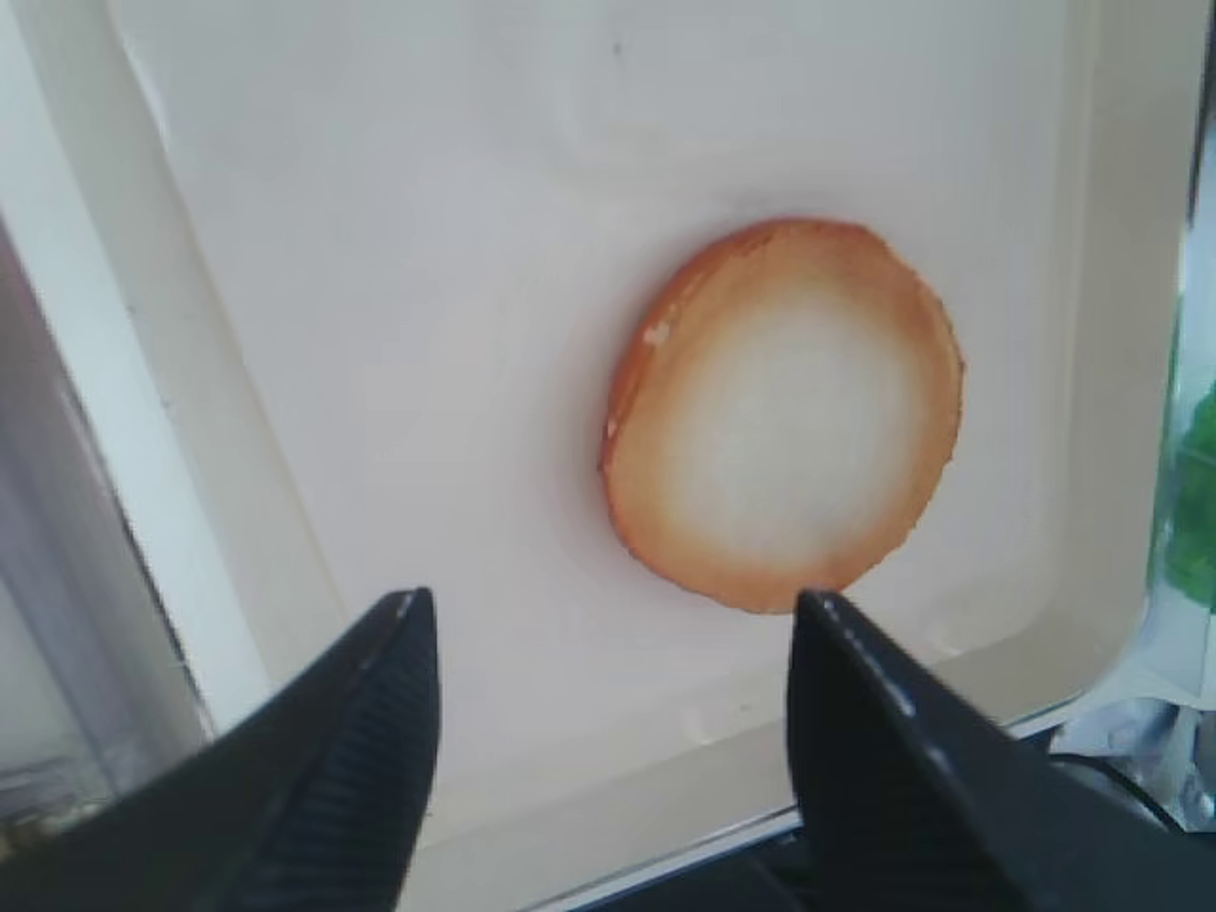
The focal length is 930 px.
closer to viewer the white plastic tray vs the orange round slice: white plastic tray
